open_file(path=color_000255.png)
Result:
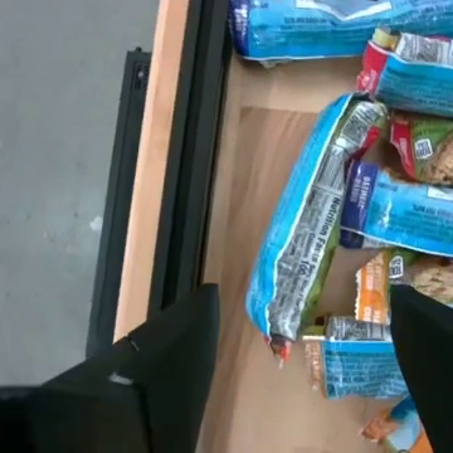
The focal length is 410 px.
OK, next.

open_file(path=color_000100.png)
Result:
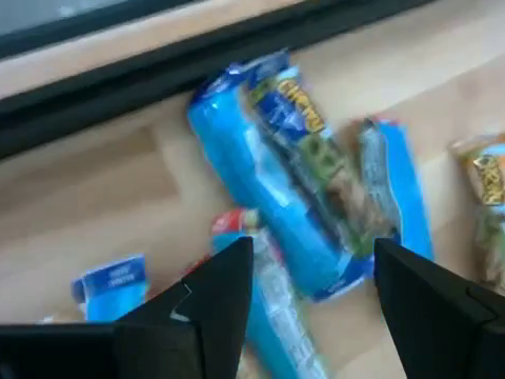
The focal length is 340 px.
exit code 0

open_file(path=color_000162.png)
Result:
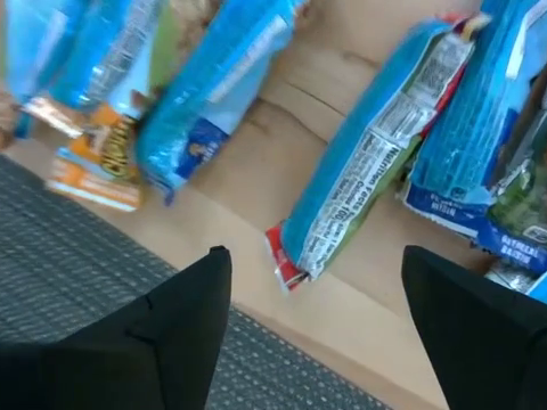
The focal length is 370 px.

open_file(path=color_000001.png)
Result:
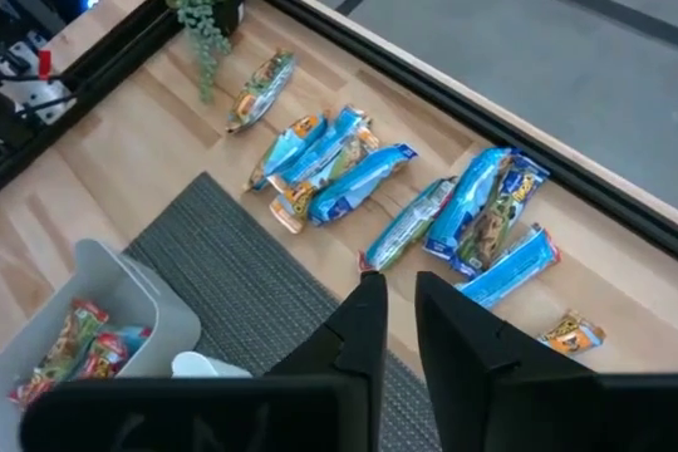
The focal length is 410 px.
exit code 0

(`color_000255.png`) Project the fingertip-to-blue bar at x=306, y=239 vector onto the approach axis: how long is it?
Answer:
Something like 6.6 cm.
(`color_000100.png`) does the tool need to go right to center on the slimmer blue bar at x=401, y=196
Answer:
Yes.
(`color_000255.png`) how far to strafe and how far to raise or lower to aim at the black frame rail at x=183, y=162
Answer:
Slide 5.1 cm to the left and 1.9 cm up.
